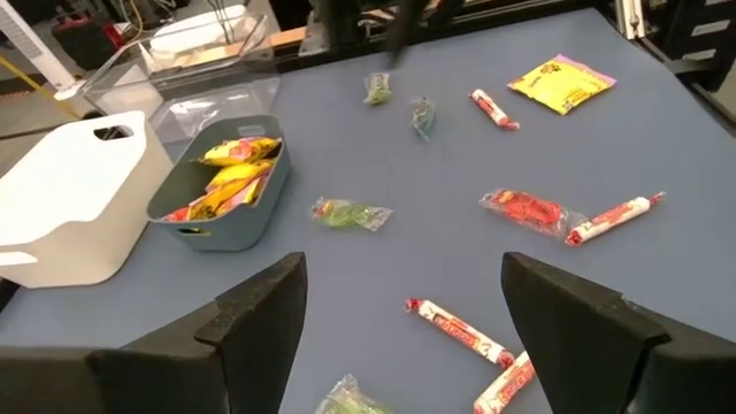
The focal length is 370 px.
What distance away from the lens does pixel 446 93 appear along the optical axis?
18.23 inches

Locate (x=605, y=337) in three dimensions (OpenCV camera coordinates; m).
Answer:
(0.042, 0.022, 0.065)

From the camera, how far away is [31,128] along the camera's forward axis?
2.931 m

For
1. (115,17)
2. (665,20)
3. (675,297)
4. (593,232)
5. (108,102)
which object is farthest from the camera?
(115,17)

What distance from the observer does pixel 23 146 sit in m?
2.805

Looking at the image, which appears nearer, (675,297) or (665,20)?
(675,297)

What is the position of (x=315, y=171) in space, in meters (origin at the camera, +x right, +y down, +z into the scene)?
(-0.062, -0.044, 0.418)

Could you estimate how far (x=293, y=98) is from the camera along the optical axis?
0.542m

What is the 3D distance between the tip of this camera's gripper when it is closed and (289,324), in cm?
3.7

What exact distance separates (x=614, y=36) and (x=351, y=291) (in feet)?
1.529

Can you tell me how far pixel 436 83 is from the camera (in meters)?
0.484

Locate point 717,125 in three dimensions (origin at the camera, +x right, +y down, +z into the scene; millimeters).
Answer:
(316, -78, 336)

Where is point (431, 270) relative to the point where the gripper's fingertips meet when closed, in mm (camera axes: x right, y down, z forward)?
(39, 29, 191)

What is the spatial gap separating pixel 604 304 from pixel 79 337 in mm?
417

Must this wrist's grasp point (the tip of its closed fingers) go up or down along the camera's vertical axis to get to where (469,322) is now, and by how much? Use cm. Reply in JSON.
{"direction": "down", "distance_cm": 6.0}

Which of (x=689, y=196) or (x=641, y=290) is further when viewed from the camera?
(x=689, y=196)

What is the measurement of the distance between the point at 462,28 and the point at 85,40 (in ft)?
13.311

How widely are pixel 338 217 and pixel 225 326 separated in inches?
11.31

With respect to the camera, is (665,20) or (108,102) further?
(665,20)

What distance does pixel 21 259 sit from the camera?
33.9 centimetres

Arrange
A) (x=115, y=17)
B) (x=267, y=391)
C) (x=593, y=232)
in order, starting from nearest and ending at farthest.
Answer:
(x=267, y=391)
(x=593, y=232)
(x=115, y=17)

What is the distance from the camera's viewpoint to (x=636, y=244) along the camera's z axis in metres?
0.276

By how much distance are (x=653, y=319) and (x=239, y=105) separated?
0.533 metres

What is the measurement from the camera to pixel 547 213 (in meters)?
0.306

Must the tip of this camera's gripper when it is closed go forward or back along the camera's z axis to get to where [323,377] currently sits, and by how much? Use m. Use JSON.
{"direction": "forward", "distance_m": 0.152}

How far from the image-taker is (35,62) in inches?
117.81

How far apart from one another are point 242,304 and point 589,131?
0.391m
